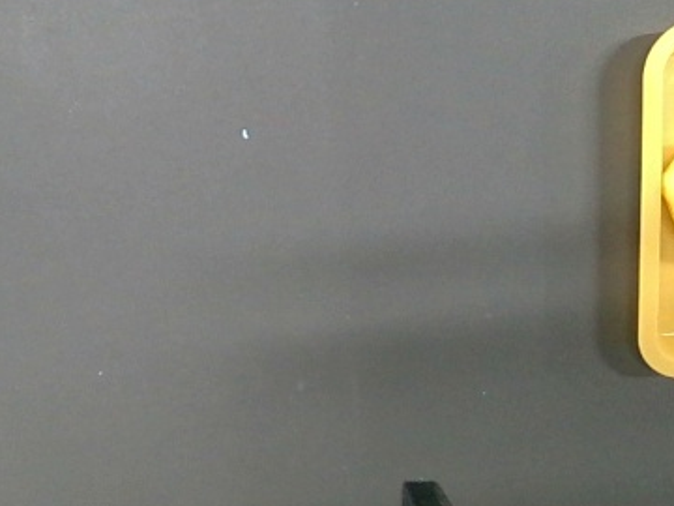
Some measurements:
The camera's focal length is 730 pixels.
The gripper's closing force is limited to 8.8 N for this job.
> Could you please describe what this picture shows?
A mostly empty dark grey surface with a few tiny pale specks, part of a yellow tray holding a yellow object at the right edge, and a small black tip at the bottom edge.
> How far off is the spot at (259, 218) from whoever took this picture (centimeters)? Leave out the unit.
55.1
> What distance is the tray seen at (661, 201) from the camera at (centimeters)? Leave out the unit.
58.1
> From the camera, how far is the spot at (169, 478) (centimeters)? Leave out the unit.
58.8
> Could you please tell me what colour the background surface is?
Dark grey
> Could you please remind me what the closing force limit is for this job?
The closing force limit is 8.8 N.
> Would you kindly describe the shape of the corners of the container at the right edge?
Rounded
